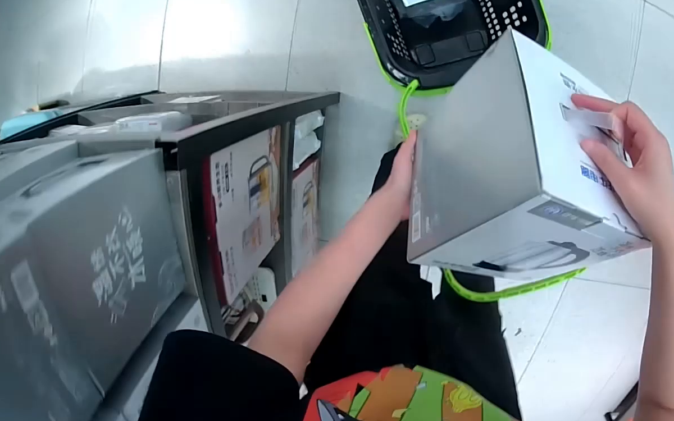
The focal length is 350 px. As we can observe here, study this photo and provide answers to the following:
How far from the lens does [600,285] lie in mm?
1142

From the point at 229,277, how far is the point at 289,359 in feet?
0.964

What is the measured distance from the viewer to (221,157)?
50.1 centimetres

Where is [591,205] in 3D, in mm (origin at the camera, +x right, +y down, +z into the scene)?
(184, -9, 203)

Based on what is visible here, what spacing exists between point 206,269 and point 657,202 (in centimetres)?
53.3

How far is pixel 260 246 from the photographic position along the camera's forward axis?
703 millimetres

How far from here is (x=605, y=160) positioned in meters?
0.207

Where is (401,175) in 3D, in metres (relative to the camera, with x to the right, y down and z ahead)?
(0.080, -0.045, 0.427)

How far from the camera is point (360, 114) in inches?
45.09

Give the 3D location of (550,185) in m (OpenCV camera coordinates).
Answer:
(0.138, -0.020, 0.194)

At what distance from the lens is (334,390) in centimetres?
25.9

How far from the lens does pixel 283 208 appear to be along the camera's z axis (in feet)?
2.612

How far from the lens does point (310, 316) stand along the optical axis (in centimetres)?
33.7

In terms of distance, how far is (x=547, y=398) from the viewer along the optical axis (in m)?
1.508

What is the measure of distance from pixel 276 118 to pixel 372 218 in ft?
1.232
